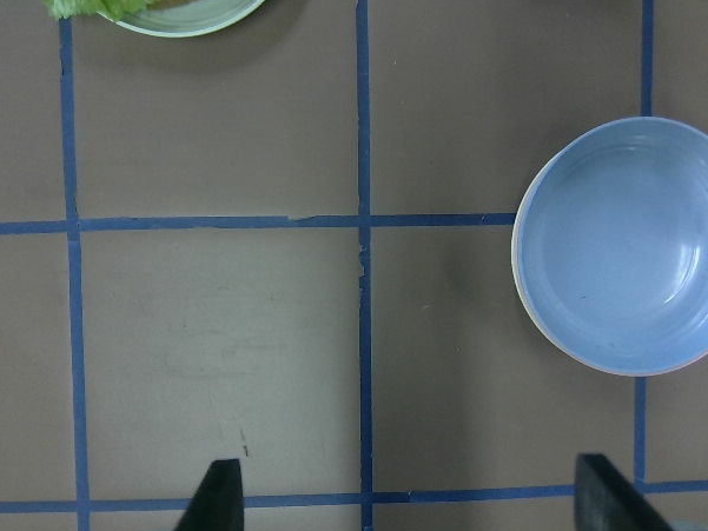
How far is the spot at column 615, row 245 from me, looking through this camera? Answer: 46.5 centimeters.
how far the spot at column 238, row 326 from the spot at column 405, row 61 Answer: 26.5 centimeters.
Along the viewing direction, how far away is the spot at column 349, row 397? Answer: 47.1 centimeters.
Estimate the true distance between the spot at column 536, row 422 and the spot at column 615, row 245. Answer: 16.8 centimeters.
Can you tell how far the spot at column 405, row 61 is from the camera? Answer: 46.2 centimeters.
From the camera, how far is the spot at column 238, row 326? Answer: 46.6 centimeters.
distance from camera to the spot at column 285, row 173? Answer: 46.3 centimeters.
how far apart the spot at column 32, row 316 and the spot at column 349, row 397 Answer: 27.6 centimeters.
